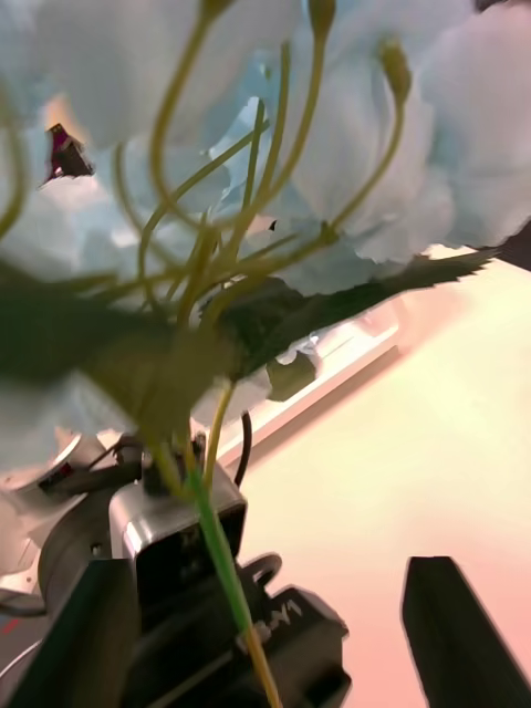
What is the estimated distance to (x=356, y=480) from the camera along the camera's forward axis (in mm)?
511

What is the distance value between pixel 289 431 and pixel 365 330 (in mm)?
194

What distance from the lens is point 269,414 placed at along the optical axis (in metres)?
0.636

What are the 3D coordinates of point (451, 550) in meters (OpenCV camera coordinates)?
(0.184, 0.187, 0.414)

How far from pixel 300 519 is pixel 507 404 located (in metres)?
0.270

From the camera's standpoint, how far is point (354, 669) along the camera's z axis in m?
0.386

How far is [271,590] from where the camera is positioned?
0.464 metres

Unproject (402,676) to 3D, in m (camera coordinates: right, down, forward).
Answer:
(0.121, 0.274, 0.366)

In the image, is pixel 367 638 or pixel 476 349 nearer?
pixel 367 638

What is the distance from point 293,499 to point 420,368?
238 millimetres

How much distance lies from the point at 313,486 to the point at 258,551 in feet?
0.329

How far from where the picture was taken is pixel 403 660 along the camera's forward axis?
37.2cm

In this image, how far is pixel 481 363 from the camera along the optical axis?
1.760ft

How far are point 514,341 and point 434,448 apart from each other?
0.176 m

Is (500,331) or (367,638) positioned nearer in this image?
(367,638)

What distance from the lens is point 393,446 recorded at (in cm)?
51.8

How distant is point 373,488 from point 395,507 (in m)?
0.034

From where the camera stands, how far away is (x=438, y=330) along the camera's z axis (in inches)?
23.81

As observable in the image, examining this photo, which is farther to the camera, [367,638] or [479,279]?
[479,279]

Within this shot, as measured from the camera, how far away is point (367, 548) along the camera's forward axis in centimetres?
45.2

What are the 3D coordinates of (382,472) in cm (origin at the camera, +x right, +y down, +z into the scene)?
(14.2, 13.6, 50.2)
